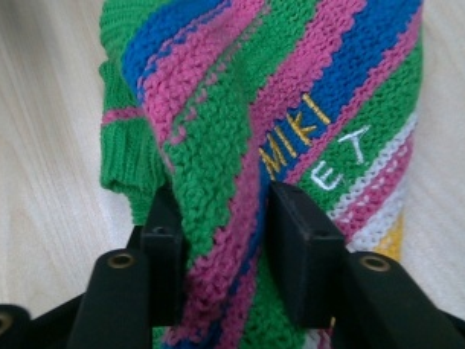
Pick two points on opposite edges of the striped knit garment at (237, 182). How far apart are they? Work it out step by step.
Physical size ≈ 9.4 cm
Endpoints: (102, 182), (403, 182)
Size in pixels = 403 − 102 = 301 px
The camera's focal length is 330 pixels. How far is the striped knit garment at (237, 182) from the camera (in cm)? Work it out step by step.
Distance from the camera = focal length × physical size / size in pixels = 330 × 9.4 / 301 = 10.3 cm
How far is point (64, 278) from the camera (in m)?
0.134
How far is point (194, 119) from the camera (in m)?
0.081
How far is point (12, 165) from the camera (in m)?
0.156
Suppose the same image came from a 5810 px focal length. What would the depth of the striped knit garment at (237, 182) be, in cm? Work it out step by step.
Distance from the camera = focal length × physical size / size in pixels = 5810 × 9.4 / 301 = 181.4 cm
